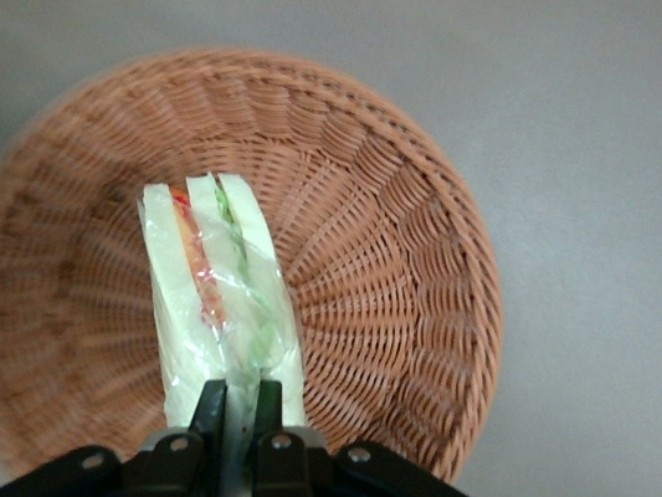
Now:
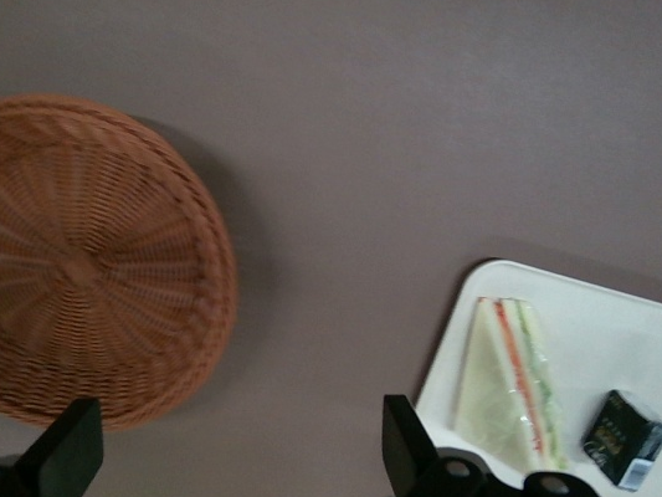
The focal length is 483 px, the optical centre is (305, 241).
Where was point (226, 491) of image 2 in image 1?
out of view
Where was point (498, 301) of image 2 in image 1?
out of view
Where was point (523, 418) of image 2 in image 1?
out of view
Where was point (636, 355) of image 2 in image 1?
out of view
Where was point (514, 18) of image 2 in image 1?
out of view
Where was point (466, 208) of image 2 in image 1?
out of view
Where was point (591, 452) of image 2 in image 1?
out of view
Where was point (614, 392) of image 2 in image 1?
out of view
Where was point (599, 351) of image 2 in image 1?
out of view
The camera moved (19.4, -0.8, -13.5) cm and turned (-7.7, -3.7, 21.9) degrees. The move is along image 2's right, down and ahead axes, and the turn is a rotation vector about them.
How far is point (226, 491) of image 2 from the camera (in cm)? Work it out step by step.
In image 1: out of view, so can't triangulate
Depth by eye ~ 51.2 cm
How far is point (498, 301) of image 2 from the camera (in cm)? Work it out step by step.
In image 1: out of view, so can't triangulate
Depth by eye ~ 44.8 cm
